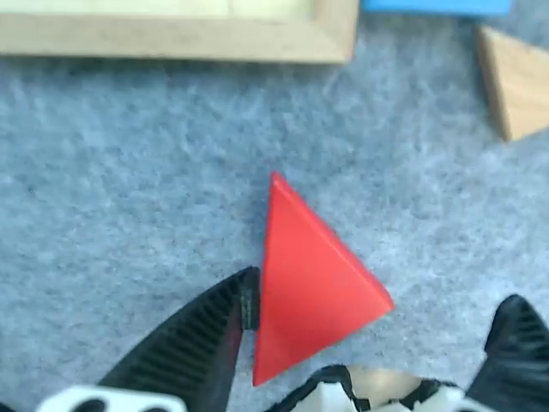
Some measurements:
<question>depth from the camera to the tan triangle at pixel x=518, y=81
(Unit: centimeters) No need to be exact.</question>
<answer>10</answer>
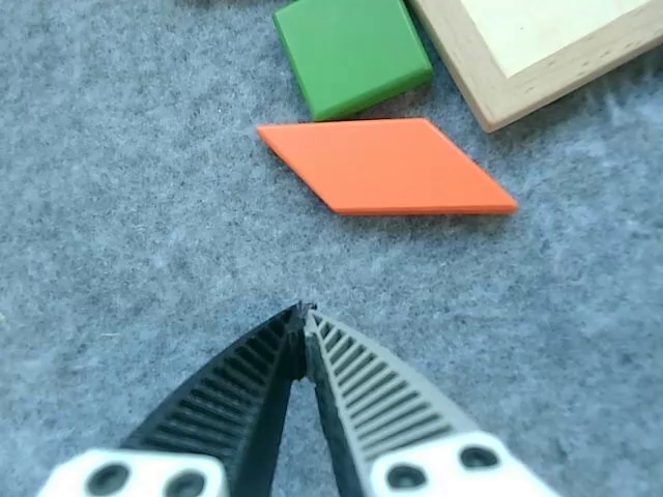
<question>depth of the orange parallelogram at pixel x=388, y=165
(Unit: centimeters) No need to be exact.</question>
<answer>12</answer>
